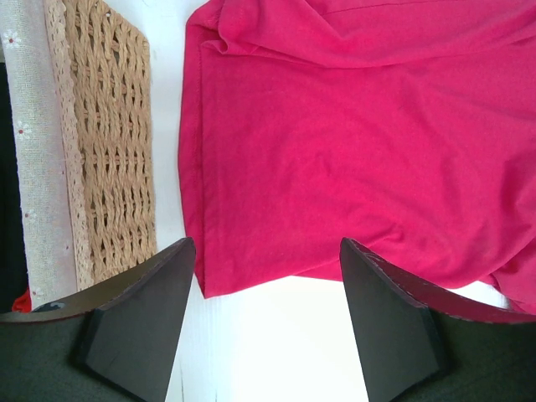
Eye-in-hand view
Relative to the end effector, the pink cloth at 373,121 falls on the right.
The gripper's remaining advance to be level with the pink cloth is 20.6 cm.
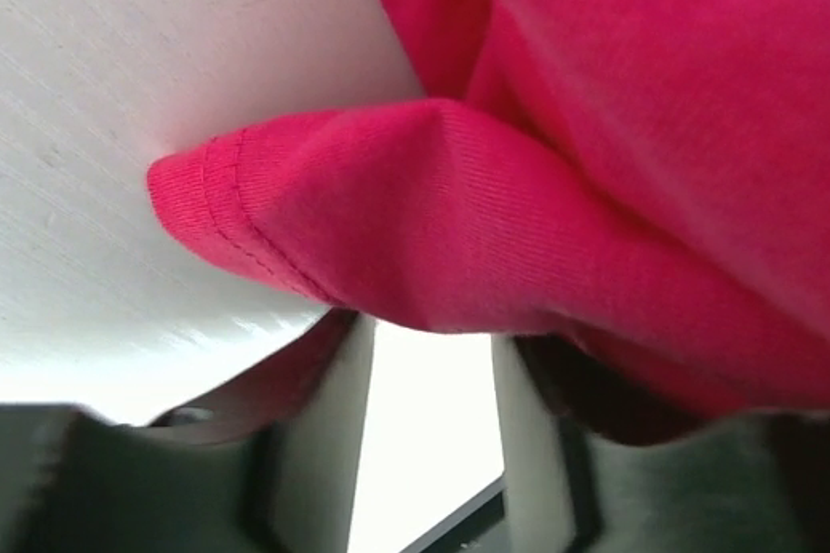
Relative to the end effector, the pink cloth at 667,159 falls on the right.
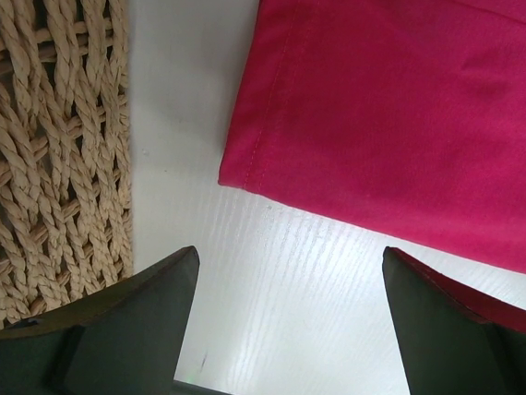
Relative to the end effector, the cloth at 414,113 falls on the right.
